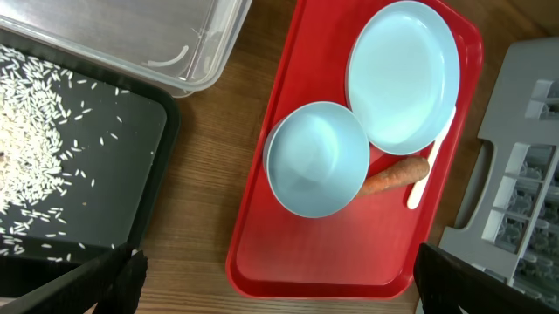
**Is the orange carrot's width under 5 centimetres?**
Yes

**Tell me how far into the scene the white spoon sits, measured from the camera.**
Close to 40.5 centimetres.

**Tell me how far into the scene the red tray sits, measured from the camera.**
Its depth is about 37.9 centimetres.

